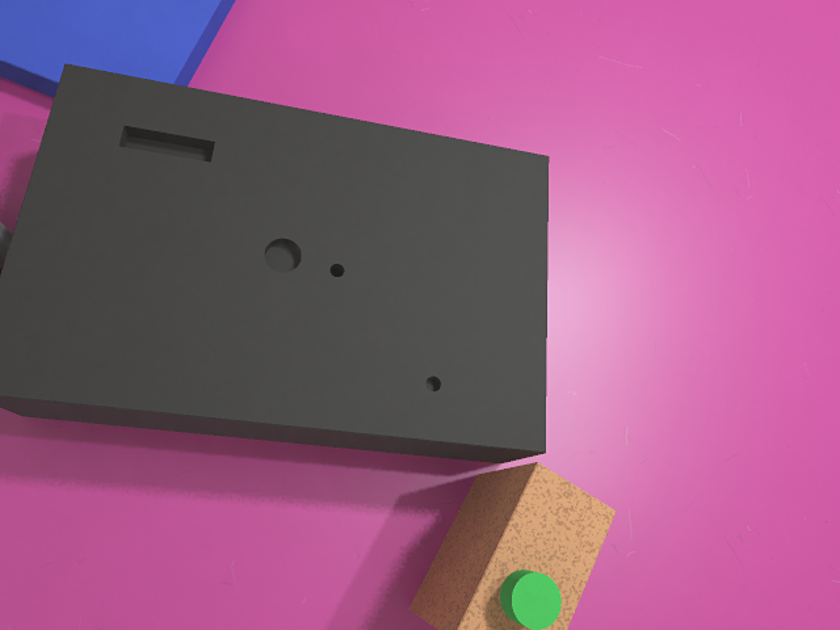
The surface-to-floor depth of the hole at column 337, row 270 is 0.7 cm.
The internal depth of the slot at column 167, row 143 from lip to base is 0.8 cm.
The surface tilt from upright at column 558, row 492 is 90 deg.
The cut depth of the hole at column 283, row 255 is 0.5 cm.
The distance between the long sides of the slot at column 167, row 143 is 1.0 cm.
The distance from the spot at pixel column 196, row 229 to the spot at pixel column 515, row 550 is 16.6 cm.
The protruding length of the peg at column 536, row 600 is 1.1 cm.
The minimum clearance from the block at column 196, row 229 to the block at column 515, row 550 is 0.6 cm.
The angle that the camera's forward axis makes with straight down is 21 deg.
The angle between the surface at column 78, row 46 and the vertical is 90 deg.
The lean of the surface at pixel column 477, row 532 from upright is 0 deg.
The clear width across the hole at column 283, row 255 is 1.4 cm.
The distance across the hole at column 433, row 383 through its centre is 0.6 cm.
